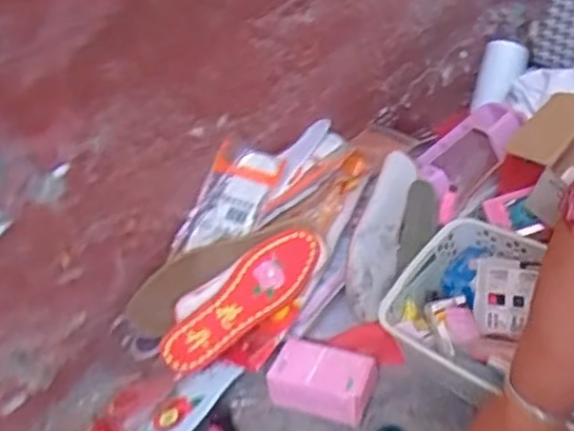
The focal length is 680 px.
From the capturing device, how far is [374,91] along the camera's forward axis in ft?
3.388

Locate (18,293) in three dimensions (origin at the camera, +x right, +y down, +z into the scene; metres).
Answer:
(-0.268, 0.079, 0.748)

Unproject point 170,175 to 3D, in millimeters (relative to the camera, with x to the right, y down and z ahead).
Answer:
(-134, -48, 837)

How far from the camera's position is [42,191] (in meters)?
0.729

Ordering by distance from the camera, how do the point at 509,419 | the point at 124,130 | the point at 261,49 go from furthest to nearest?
the point at 261,49 → the point at 124,130 → the point at 509,419

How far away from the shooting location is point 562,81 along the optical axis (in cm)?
98.4

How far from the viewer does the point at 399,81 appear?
1.067 meters

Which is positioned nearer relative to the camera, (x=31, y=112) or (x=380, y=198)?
(x=31, y=112)

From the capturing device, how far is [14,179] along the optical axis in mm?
708

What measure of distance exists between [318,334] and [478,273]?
0.217 m

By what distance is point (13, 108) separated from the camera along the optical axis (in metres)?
0.675

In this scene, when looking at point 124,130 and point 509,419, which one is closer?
point 509,419

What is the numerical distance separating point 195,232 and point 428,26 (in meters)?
0.511

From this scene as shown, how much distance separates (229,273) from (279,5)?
333 millimetres

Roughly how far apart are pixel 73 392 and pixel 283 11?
519mm

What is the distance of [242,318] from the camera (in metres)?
0.799

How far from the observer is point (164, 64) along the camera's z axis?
0.771m

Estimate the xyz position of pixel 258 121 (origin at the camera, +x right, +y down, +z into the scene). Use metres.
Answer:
(-0.034, -0.122, 0.902)

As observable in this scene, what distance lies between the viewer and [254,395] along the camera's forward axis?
80.1 centimetres

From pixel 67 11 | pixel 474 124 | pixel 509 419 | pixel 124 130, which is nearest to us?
pixel 509 419

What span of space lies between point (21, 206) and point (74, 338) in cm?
17.9

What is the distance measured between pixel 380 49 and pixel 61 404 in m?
0.634

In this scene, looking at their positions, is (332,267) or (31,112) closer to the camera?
(31,112)
